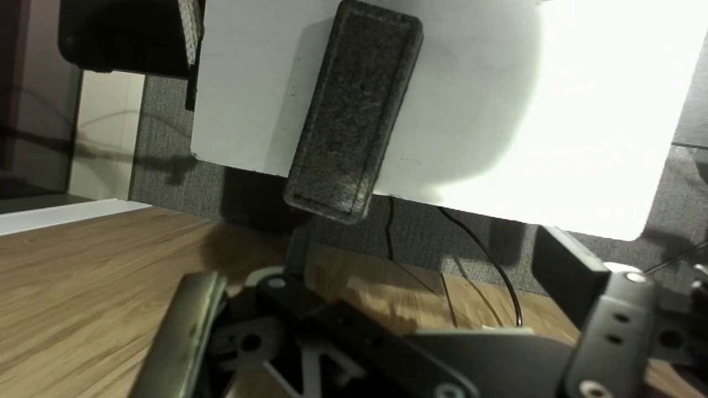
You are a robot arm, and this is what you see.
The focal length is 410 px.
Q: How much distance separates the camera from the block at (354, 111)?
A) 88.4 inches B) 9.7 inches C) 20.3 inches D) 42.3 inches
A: B) 9.7 inches
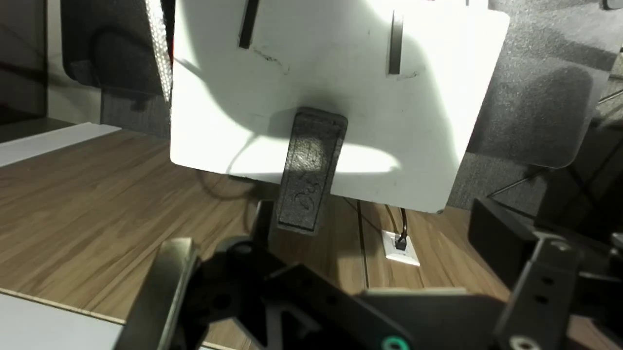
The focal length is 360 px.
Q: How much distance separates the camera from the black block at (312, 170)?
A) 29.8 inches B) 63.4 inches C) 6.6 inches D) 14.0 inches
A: D) 14.0 inches
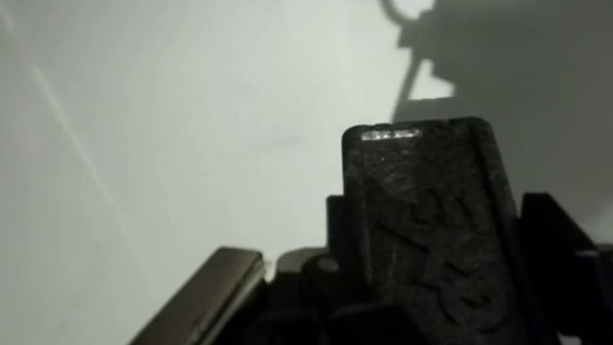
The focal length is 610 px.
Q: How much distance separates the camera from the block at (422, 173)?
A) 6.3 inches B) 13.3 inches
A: A) 6.3 inches
